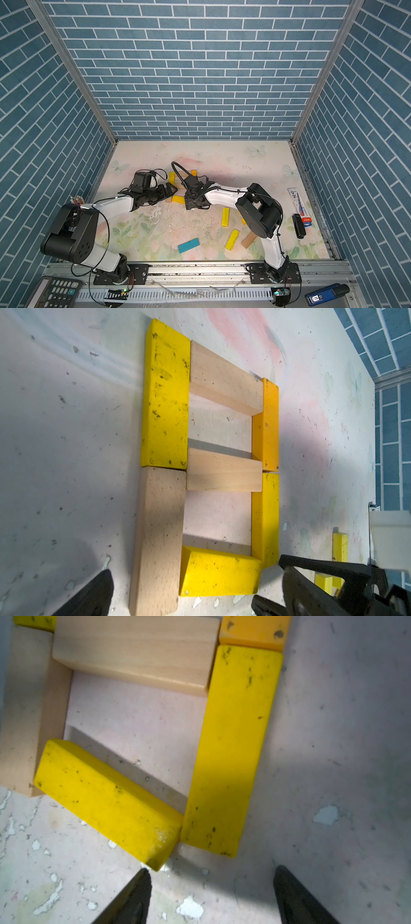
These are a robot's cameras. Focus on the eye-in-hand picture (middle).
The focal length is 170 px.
the spot at pixel column 129, row 560 depth estimate: 10.7 centimetres.
depth to the tan side block at pixel column 156, row 542: 10.5 centimetres.
viewer distance to the spot at pixel column 127, row 529: 10.8 centimetres.
straight-line distance the spot at pixel column 123, row 357 to the tan side block at pixel column 156, row 542: 11.4 centimetres.
the spot at pixel column 127, row 465 depth (from camera): 11.1 centimetres.
